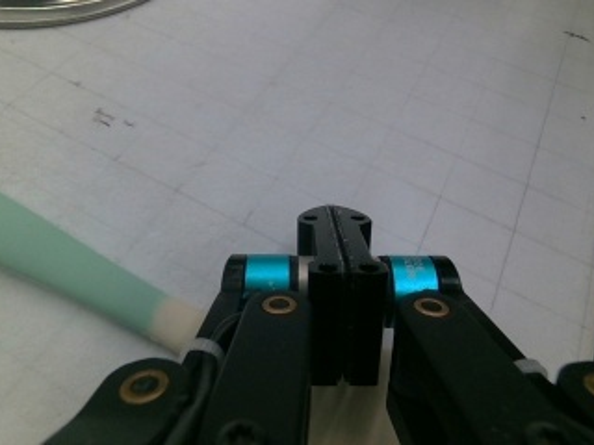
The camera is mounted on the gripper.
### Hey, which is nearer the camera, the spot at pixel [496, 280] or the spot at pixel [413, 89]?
spot at pixel [496, 280]

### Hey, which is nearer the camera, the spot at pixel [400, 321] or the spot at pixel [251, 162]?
spot at pixel [400, 321]

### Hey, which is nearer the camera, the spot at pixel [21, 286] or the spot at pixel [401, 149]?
spot at pixel [21, 286]

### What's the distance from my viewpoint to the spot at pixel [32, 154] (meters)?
0.127

